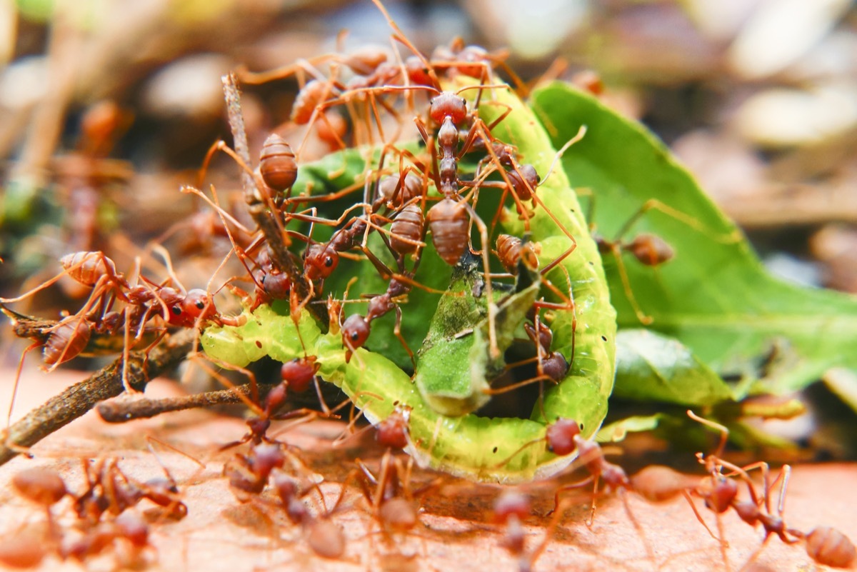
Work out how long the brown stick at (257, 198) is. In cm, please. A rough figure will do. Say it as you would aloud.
One centimetre

